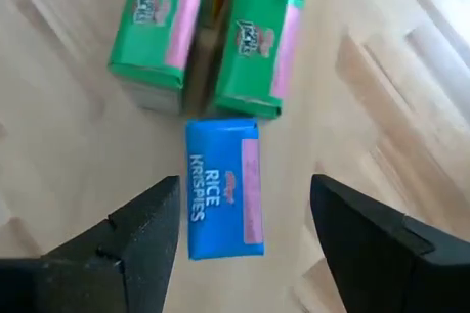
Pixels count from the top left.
What lateral and vertical jog brings the TCP onto the line toward the upright blue cereal box @ 224,189 in centimeters?

Left by 0.8 centimetres, down by 3.2 centimetres.

How far in front of the end effector tip, along its axis, is the upright blue cereal box @ 224,189 in centimeters?

Roughly 5.3 centimetres.

